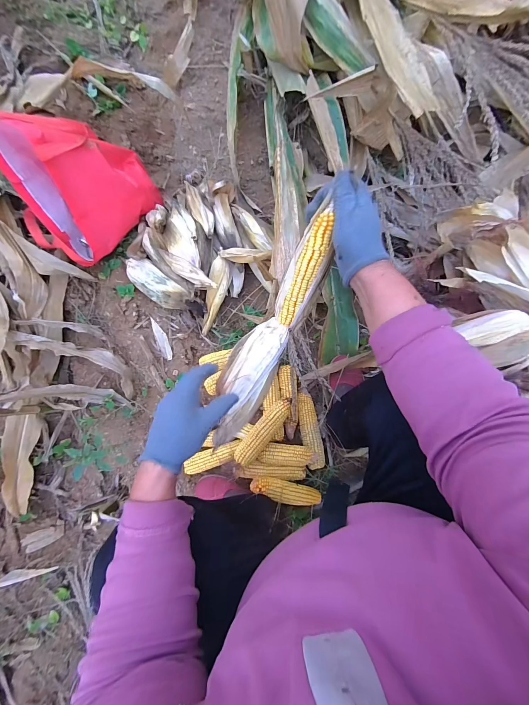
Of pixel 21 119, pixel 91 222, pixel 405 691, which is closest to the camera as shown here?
pixel 405 691

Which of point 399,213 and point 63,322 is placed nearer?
point 399,213

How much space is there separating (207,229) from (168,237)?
0.104m

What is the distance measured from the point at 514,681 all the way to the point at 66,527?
123.1 cm

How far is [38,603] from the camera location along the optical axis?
906 millimetres

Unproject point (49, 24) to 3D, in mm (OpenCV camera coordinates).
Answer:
(-828, -1264, 1096)

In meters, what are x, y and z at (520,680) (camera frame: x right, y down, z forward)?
(0.124, 0.159, 0.138)

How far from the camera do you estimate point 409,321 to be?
12.39 inches

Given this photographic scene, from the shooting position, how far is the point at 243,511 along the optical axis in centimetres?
58.0

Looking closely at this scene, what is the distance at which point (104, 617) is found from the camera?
0.944ft

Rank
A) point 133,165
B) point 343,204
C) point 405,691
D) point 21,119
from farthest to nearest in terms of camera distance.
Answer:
point 133,165 → point 21,119 → point 343,204 → point 405,691

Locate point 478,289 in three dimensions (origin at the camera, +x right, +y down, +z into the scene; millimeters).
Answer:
(407, -120, 543)

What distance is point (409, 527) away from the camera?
0.285m

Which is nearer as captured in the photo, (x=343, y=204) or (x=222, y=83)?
(x=343, y=204)

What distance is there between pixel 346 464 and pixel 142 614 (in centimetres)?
58.6

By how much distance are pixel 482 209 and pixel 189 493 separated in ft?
2.751

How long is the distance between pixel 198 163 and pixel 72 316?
641mm

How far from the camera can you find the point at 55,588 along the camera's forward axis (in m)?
0.919

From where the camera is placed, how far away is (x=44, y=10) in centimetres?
111.7

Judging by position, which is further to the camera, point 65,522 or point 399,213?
point 65,522

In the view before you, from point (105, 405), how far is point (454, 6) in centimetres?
107.2

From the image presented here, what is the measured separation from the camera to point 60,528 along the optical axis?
3.200 ft

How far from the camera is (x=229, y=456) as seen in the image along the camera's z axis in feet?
2.359
